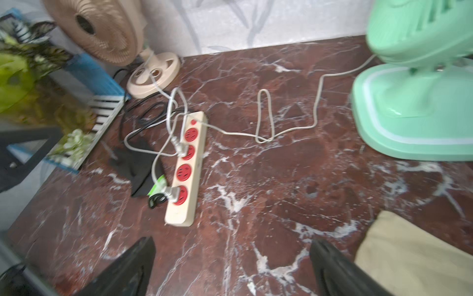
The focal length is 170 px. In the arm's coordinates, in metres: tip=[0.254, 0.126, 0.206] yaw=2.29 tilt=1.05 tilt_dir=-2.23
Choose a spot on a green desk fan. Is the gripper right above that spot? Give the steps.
Green desk fan: at (413, 95)
Spot straight below the gripper: (272, 255)
Offset right in the image: about 0.241 m
Offset up in the image: about 0.195 m
Image right, in the arm's axes = (cos(yaw), sin(yaw)) = (cos(2.29), sin(2.29)) = (-0.659, 0.752)
Image up, in the arm's axes = (-sin(yaw), cos(yaw)) = (-0.752, -0.659)
Move = offset right * image right + offset up * image up = 0.241 * (-0.659, 0.752) + 0.195 * (-0.752, -0.659) = (-0.305, 0.053) m
Goal = tip + move = (0.254, 0.126) + (-0.305, 0.053) = (-0.051, 0.179) m
Length of the move = sqrt((-0.305)^2 + 0.053^2) = 0.310 m
Lined up (within 0.02 m)? 0.310 >= 0.02, so no
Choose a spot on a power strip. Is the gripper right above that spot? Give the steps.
Power strip: at (179, 216)
Spot straight below the gripper: (272, 255)
Offset right in the image: about -0.156 m
Offset up in the image: about 0.057 m
Image right, in the arm's axes = (cos(yaw), sin(yaw)) = (cos(2.29), sin(2.29)) = (-0.659, 0.752)
Image up, in the arm's axes = (-sin(yaw), cos(yaw)) = (-0.752, -0.659)
Move = offset right * image right + offset up * image up = -0.156 * (-0.659, 0.752) + 0.057 * (-0.752, -0.659) = (0.060, -0.155) m
Goal = tip + move = (0.254, 0.126) + (0.060, -0.155) = (0.314, -0.029) m
Length of the move = sqrt(0.060^2 + (-0.155)^2) = 0.166 m
Lined up (within 0.02 m)? 0.166 >= 0.02, so no
